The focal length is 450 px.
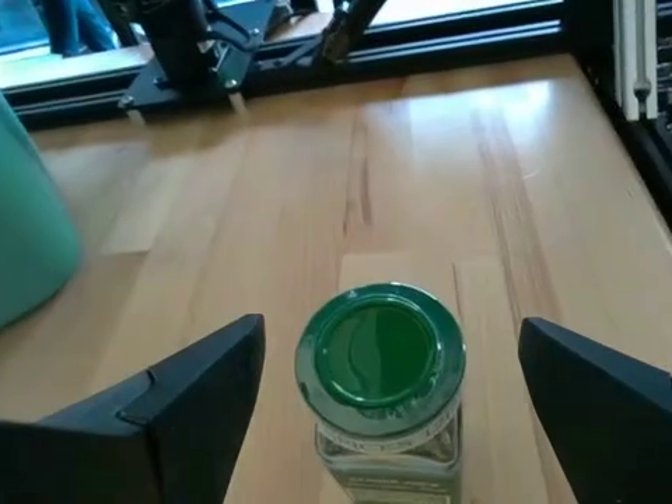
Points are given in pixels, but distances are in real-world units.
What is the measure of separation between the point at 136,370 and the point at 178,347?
1.02 inches

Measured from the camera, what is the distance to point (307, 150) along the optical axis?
14.45 inches

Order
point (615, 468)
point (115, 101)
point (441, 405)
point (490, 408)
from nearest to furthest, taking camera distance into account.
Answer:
point (615, 468), point (441, 405), point (490, 408), point (115, 101)

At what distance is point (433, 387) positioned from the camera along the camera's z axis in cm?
10.7

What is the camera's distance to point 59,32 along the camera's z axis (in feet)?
6.90

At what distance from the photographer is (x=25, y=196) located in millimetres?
277

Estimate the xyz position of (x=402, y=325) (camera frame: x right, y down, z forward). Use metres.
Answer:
(0.018, 0.019, 0.119)

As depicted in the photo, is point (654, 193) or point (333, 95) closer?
point (654, 193)

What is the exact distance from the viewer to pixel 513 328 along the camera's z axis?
22.9 centimetres

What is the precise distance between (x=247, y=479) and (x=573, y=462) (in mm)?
164

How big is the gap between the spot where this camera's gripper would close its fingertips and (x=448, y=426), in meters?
0.03

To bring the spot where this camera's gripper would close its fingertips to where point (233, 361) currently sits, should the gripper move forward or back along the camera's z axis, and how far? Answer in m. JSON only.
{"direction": "back", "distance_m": 0.024}

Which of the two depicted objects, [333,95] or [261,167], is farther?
[333,95]

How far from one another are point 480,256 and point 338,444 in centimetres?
17.5

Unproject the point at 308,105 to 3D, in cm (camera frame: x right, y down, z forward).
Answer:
(-2.4, -13.2, 41.1)

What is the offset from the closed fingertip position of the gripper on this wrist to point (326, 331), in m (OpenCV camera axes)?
(-0.016, 0.001, 0.014)

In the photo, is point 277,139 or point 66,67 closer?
point 277,139

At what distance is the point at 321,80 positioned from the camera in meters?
0.42

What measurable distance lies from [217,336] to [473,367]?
0.16 meters

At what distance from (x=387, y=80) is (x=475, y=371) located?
29.1cm

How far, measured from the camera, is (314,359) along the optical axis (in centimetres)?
11.9

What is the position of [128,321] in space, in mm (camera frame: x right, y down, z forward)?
(-130, 44, 287)

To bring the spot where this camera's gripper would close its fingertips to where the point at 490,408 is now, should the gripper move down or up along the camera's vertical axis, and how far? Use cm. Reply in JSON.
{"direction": "down", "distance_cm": 5.2}

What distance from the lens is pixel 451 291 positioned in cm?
25.1

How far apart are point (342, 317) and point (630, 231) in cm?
21.3

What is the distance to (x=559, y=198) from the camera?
0.917 ft

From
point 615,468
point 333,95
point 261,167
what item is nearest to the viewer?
point 615,468
